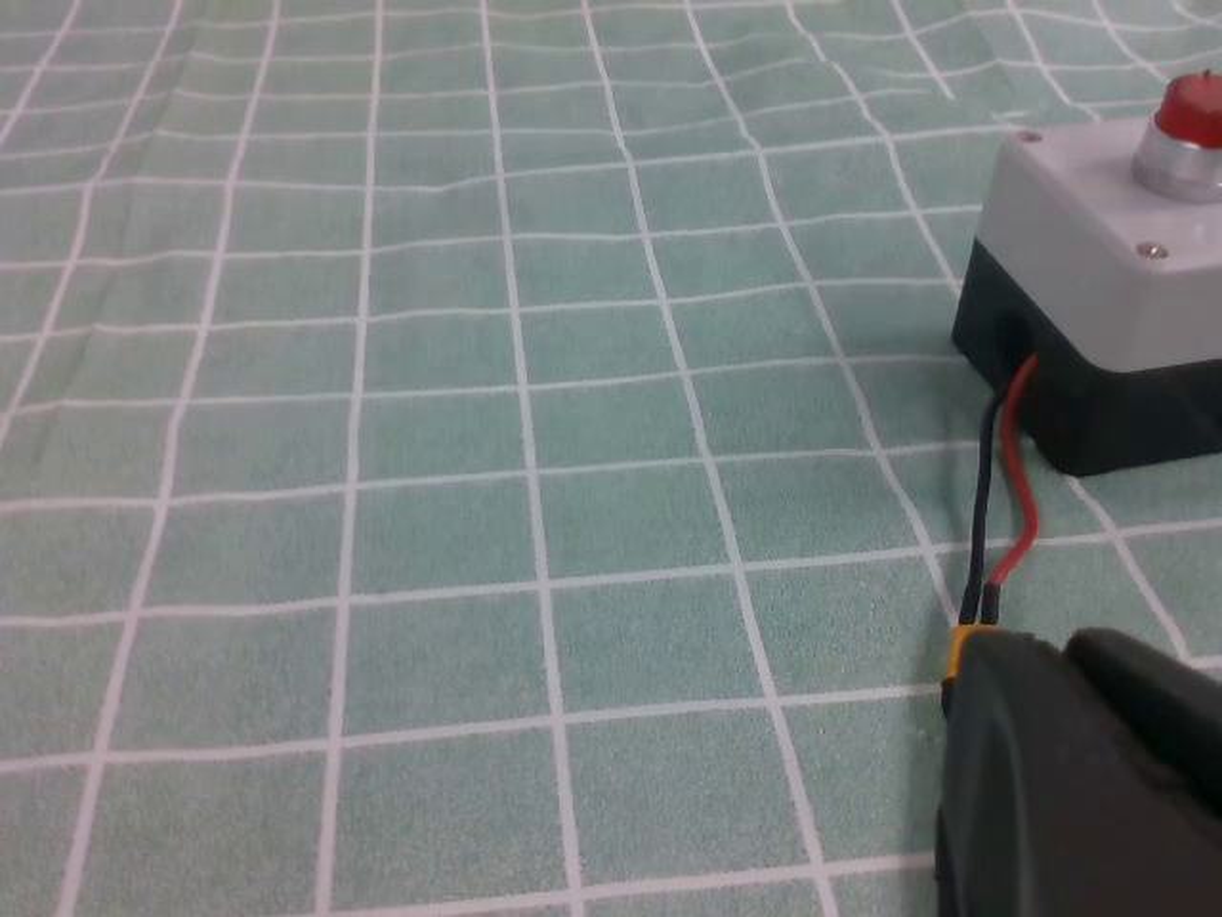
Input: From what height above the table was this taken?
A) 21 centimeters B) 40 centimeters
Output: A
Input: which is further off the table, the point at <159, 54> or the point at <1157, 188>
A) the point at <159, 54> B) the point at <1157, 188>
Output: B
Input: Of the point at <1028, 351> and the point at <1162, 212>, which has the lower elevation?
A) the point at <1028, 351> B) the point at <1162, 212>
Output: A
